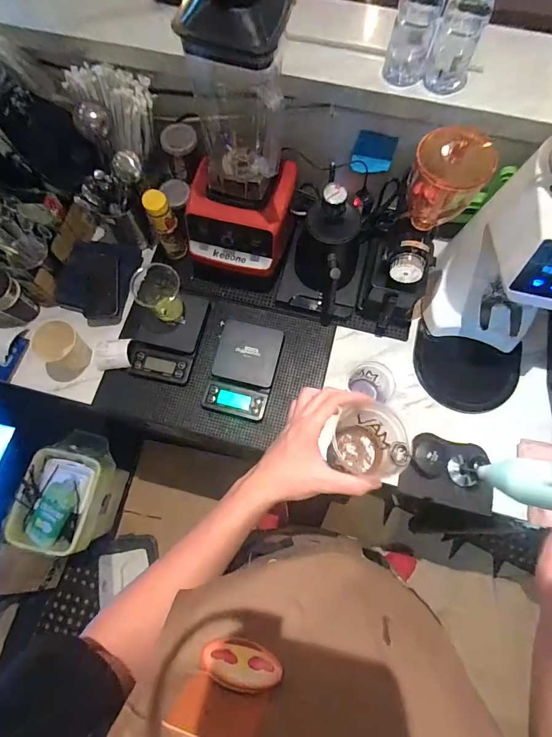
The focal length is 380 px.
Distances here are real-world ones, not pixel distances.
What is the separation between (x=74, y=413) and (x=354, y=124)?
1.094 metres

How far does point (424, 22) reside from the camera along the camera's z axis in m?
0.545

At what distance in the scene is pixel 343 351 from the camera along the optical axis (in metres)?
0.796

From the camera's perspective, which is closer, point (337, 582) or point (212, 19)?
point (337, 582)

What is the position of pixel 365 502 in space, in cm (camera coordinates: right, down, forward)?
(32.9, 49.5, 138.5)

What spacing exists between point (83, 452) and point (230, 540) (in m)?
0.935

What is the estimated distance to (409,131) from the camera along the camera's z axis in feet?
2.191

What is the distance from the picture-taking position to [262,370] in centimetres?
75.4

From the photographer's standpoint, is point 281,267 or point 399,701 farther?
point 281,267

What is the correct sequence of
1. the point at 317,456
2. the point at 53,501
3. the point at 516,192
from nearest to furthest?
1. the point at 317,456
2. the point at 516,192
3. the point at 53,501

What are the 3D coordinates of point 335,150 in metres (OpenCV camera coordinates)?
(0.112, -0.409, 0.705)

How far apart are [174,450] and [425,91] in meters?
1.295

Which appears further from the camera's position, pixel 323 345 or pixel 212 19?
pixel 323 345

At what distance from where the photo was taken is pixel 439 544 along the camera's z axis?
4.466 feet

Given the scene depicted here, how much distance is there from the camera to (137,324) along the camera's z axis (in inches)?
31.86

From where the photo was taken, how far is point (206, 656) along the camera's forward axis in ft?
0.827

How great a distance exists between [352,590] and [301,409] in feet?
0.643

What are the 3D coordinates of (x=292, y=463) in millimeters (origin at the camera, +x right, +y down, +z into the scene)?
(18, 107, 424)

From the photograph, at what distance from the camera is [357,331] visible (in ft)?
2.651

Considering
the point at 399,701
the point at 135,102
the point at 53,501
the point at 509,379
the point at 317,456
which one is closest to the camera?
the point at 399,701

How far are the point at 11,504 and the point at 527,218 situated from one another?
4.565ft

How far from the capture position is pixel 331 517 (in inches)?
53.89

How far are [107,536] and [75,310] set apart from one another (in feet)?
3.132
